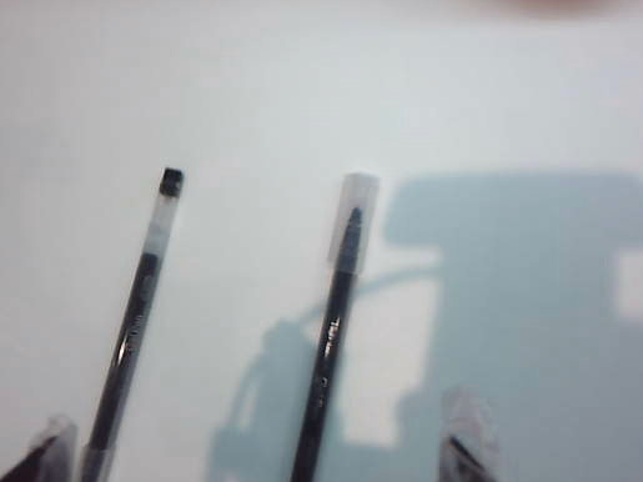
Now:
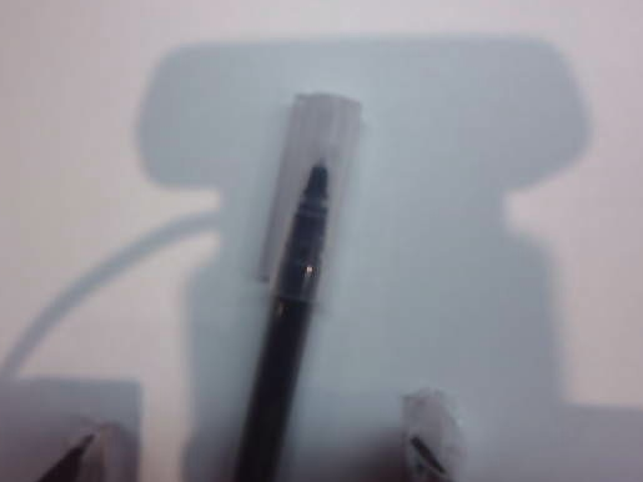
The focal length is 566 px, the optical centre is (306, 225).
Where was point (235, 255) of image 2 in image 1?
[316, 253]
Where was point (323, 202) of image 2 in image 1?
[359, 225]
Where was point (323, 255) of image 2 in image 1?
[359, 249]
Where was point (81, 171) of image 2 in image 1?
[242, 215]
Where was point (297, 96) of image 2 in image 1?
[346, 174]
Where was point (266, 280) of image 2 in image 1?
[330, 262]
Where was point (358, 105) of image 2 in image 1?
[376, 176]
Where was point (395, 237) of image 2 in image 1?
[395, 241]
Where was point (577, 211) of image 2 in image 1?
[487, 223]
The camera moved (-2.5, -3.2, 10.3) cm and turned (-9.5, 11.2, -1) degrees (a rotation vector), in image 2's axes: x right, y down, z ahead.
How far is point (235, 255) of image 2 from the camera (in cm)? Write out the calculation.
In image 1: (316, 253)
Lens distortion: small
With the camera's turn undone = (316, 253) rotated by (9.5, -11.2, 1) degrees = (204, 157)
Shift in y = 157 - 255 = -98 px
Pixels from centre = 157 - 225 = -68 px
Depth = (focal length * move down - pixels from centre * move ahead) / shift = (566 * (-3.2) - (-68) * 10.3) / (-98) = (-1811.2 - (-700.4)) / (-98) = -1110.8 / (-98) = 11.3 cm
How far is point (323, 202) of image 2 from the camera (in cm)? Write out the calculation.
In image 1: (359, 225)
Lens distortion: small
With the camera's turn undone = (359, 225) rotated by (9.5, -11.2, 1) degrees = (249, 130)
Shift in x = 249 - 323 = -74 px
Pixels from centre = 249 - 306 = -57 px
Depth = (focal length * move right - pixels from centre * move ahead) / shift = (566 * (-2.5) - (-57) * 10.3) / (-74) = (-1415 - (-587.1)) / (-74) = -827.9 / (-74) = 11.2 cm
